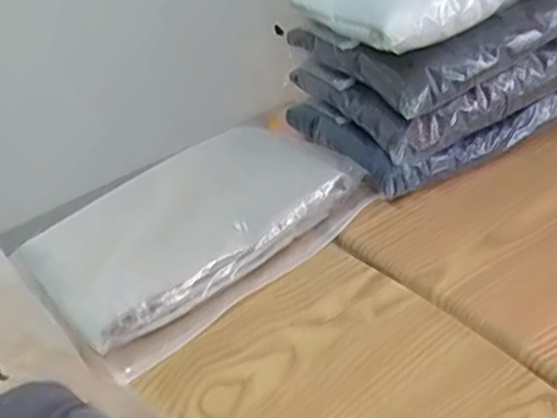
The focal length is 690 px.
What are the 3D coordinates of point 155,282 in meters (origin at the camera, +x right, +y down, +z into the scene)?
(-0.108, 0.065, 0.621)

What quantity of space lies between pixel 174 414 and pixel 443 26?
1.394ft

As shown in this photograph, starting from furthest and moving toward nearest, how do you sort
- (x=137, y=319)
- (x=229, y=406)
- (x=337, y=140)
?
(x=337, y=140) → (x=137, y=319) → (x=229, y=406)

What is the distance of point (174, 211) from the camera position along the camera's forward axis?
2.130 feet

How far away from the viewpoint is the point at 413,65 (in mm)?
667

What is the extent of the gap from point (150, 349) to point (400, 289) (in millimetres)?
225

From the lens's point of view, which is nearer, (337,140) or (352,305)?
(352,305)

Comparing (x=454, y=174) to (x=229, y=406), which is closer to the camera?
(x=229, y=406)

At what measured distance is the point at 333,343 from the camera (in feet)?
1.895

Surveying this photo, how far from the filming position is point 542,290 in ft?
1.925

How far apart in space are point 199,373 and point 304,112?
37.5 cm

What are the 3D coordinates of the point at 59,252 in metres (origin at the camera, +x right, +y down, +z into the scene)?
(-0.202, 0.041, 0.660)

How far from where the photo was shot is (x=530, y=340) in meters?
0.540

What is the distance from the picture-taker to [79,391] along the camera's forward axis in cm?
52.8

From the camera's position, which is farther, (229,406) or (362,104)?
(362,104)

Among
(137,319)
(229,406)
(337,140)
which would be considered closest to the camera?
(229,406)

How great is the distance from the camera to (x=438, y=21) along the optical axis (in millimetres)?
644

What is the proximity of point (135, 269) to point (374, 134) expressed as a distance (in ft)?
0.924

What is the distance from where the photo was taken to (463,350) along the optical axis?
1.794 feet

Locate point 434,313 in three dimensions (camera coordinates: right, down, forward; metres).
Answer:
(0.136, 0.091, 0.589)

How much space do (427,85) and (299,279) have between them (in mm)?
225

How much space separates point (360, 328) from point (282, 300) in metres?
0.083

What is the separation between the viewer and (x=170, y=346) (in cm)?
59.7
